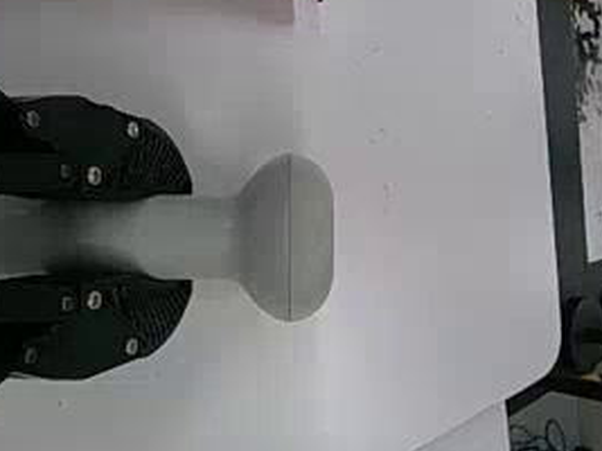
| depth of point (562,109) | 192.5 centimeters |
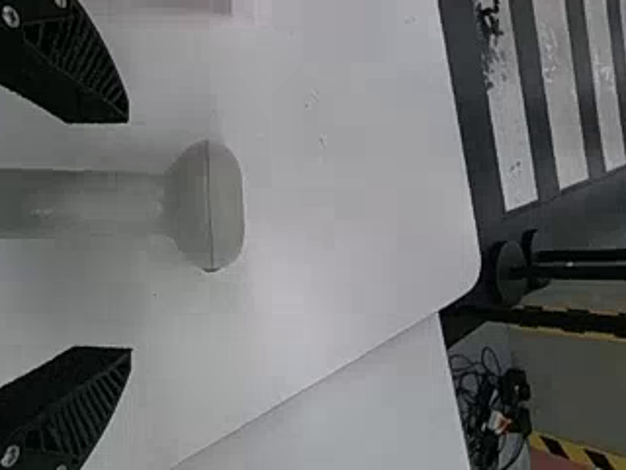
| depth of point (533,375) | 210.0 centimeters |
